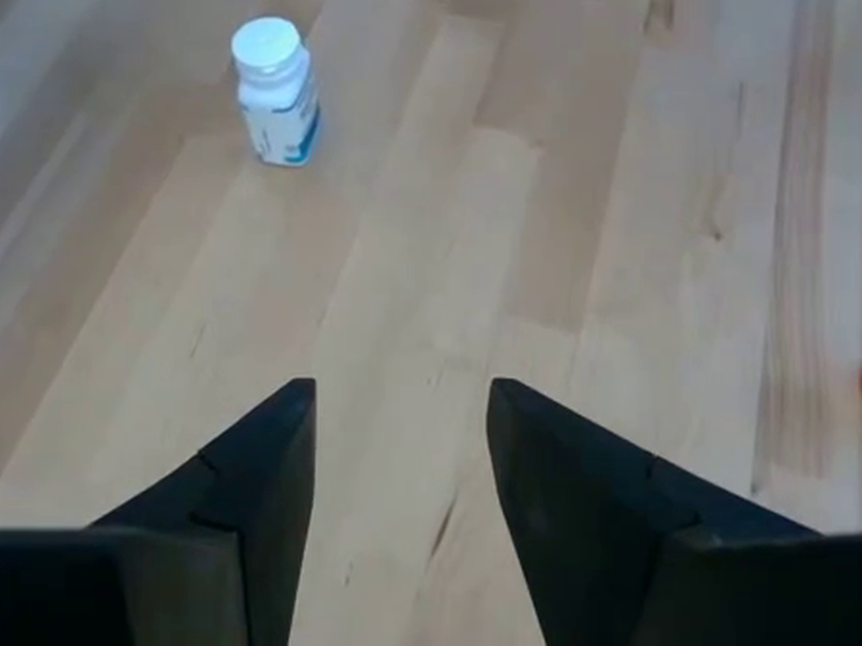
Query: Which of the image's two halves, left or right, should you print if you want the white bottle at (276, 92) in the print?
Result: left
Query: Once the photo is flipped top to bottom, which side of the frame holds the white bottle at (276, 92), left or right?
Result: left
